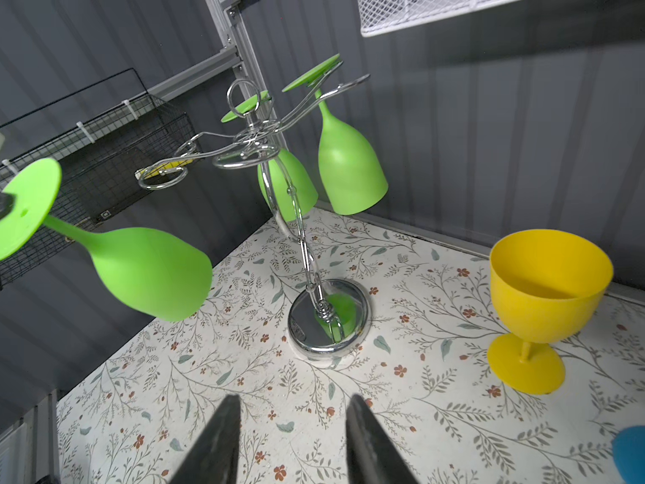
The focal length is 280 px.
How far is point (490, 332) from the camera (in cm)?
39.0
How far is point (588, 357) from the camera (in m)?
0.333
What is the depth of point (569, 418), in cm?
30.3
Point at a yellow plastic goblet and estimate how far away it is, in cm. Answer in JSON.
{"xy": [551, 270], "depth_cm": 29.1}
